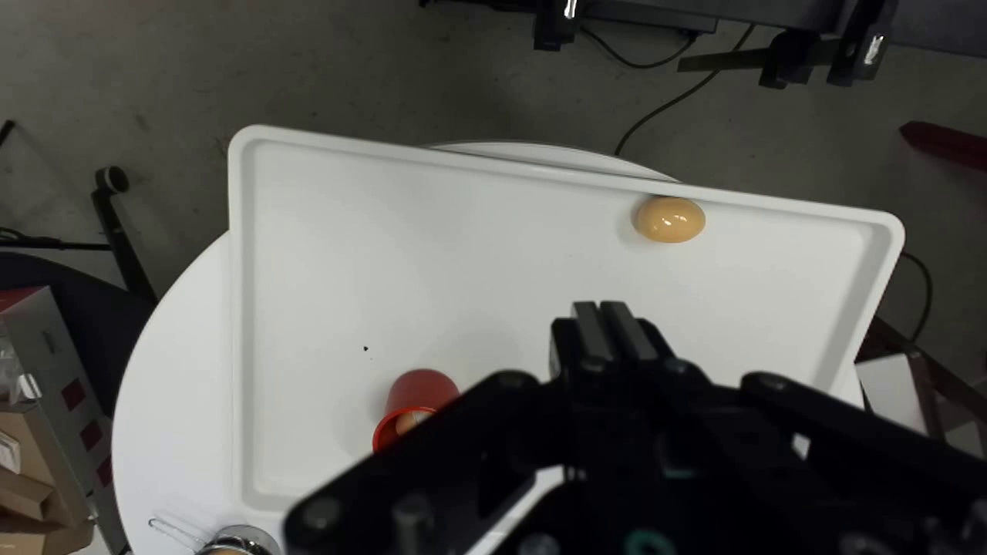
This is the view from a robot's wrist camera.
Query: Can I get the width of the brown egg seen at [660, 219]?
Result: 4.4 centimeters
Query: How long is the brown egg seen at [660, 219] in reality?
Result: 6.5 centimeters
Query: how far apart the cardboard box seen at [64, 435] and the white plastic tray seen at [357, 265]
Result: 62.4 centimeters
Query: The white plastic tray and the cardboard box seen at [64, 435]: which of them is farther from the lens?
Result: the cardboard box
